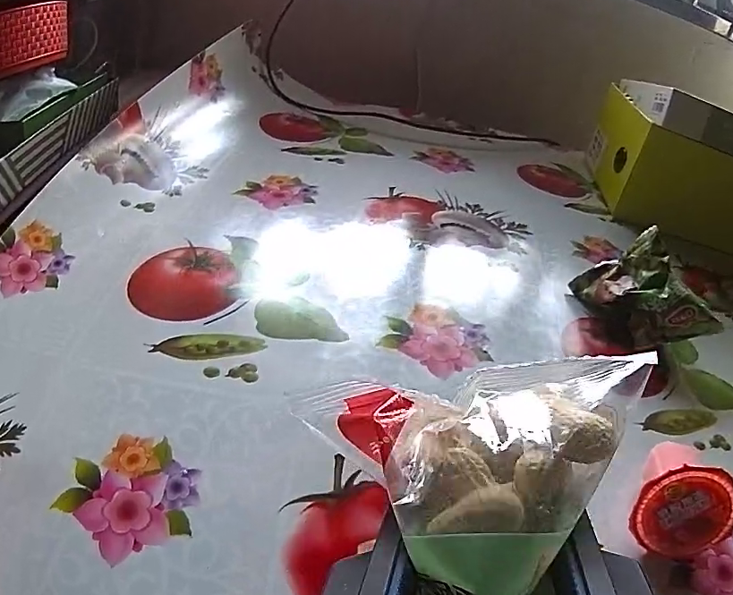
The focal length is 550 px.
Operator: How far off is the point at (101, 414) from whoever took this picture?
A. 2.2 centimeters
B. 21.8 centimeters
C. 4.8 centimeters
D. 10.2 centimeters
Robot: B. 21.8 centimeters
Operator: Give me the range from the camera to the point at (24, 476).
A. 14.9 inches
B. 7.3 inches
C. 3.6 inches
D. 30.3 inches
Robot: B. 7.3 inches
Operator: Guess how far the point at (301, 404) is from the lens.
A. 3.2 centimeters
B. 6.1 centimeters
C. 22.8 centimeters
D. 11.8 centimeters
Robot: C. 22.8 centimeters
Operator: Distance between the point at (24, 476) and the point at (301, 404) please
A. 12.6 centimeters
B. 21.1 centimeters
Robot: A. 12.6 centimeters
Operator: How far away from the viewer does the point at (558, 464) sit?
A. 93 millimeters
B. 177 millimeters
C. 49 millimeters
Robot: A. 93 millimeters
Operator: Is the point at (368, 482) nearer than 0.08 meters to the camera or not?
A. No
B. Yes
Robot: A. No
